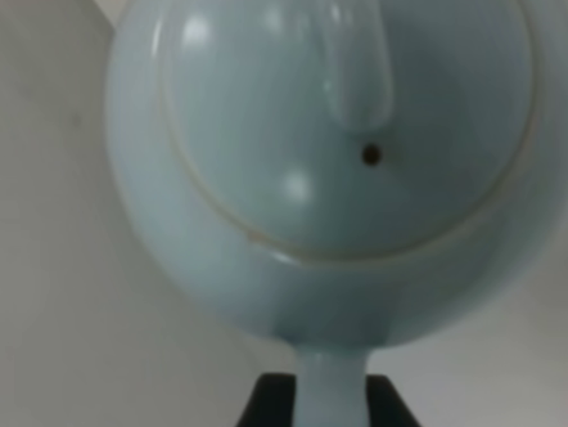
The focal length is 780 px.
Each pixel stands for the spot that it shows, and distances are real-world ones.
How far from pixel column 210, row 365 is pixel column 189, row 315? -> approx. 2.7 cm
Which of pixel column 562, row 261 and pixel column 140, row 355 is at the front, depth-wise? -> pixel column 562, row 261
What's the camera's distance to pixel column 562, row 218? -> approx. 21.9 cm
From the camera, how far is pixel column 189, row 315? -> approx. 39.5 cm
